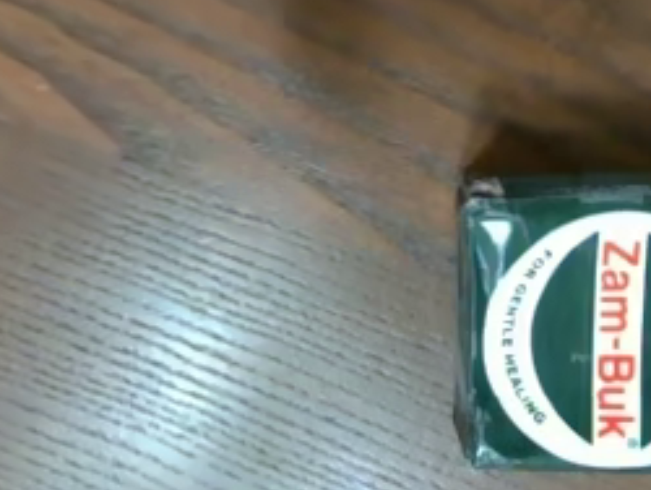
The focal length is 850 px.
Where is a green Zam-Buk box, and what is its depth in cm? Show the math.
Pixel: (615, 267)
Endpoints: (617, 466), (621, 182)
Span in the image = sqrt((621 - 617)**2 + (466 - 182)**2) = 284 px
Actual span ~ 6.0 cm
Distance from the camera = focal length * actual span / span in the image = 850 * 6.0 / 284 = 18.0 cm
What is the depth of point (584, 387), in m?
0.177
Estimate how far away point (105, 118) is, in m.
0.205
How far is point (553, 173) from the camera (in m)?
0.195
